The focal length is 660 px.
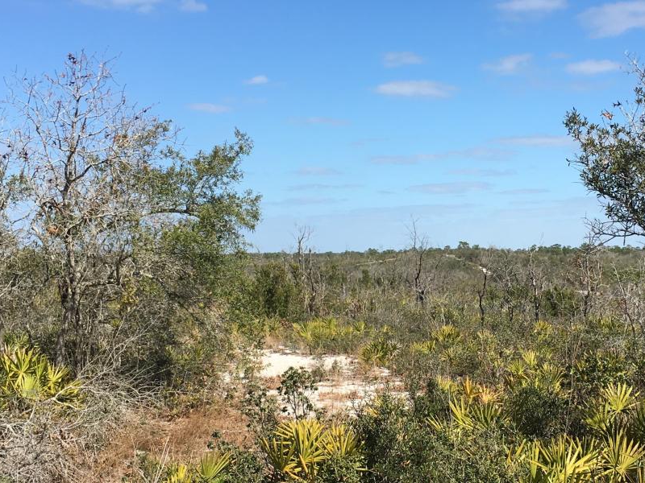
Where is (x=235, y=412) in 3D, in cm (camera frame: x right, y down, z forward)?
(-144, 291, 1136)

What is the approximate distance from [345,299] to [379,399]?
16350 millimetres

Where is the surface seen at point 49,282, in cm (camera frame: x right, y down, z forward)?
(-410, 62, 1055)

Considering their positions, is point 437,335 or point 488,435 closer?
point 488,435

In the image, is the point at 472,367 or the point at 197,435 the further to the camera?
the point at 472,367

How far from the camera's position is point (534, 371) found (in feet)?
33.2

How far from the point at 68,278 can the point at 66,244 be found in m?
0.55

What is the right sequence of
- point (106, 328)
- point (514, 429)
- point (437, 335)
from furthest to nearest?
point (437, 335)
point (106, 328)
point (514, 429)

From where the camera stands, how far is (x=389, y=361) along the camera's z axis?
15016 millimetres

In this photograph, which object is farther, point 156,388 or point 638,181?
point 156,388

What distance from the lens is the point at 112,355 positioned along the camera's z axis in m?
10.5

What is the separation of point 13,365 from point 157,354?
2767mm

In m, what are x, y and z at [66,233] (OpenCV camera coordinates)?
(-3.52, -0.12, 9.61)

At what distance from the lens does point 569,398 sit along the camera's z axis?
8775 millimetres

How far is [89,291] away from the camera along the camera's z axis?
10.4 metres

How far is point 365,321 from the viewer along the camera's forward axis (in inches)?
812

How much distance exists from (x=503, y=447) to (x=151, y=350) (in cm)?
702

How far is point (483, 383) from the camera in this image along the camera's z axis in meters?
11.0

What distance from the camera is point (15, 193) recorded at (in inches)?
390

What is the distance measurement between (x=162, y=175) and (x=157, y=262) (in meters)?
1.36

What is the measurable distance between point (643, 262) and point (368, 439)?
595 cm

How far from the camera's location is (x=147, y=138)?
1029cm

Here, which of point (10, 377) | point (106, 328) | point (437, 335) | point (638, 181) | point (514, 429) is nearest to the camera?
point (638, 181)
